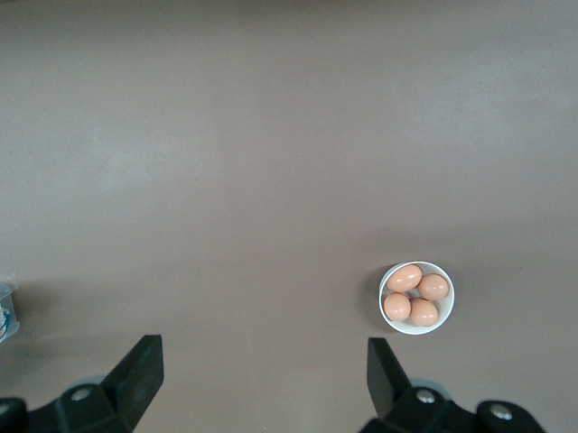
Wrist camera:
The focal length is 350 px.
The left/right displacement of the brown egg seen at column 406, row 279 relative to the tool tip is 19.3 centimeters to the right.
In the pointing direction, the distance still to close between the jaws and the brown egg seen at column 406, row 279 is 36.8 centimeters.
